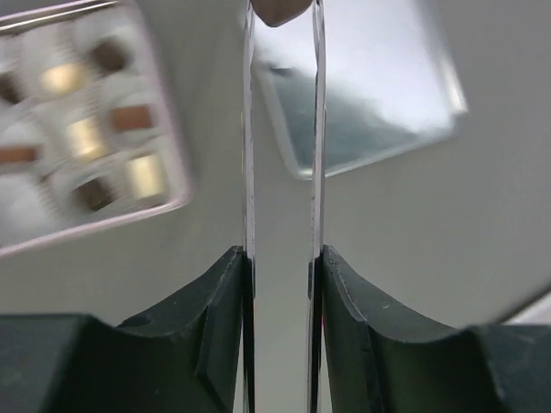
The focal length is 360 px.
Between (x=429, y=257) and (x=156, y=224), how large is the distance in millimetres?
280

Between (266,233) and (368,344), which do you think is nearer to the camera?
(368,344)

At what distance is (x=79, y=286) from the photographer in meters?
0.348

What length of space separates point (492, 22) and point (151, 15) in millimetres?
352

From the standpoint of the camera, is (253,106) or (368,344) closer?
(368,344)

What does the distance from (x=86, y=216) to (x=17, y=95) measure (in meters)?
0.120

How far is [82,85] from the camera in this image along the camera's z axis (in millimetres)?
319

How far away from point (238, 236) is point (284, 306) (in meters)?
0.085

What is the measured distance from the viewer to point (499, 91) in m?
0.369

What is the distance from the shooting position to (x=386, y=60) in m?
0.363

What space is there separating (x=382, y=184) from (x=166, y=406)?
1.096 ft

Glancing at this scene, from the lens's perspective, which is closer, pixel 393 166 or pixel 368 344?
pixel 368 344

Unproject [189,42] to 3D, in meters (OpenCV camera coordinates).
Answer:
(-0.085, -0.163, 0.353)

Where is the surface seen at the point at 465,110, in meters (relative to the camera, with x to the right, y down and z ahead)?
(0.199, -0.101, 0.367)

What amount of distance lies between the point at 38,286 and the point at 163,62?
9.89 inches

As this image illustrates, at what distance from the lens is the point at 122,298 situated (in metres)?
0.350

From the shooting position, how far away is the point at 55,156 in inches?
12.61

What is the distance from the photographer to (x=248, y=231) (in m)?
0.354

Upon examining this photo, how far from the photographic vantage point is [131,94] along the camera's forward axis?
0.321 metres

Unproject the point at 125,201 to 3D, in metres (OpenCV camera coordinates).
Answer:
(-0.139, -0.005, 0.330)

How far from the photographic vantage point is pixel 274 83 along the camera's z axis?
357 mm
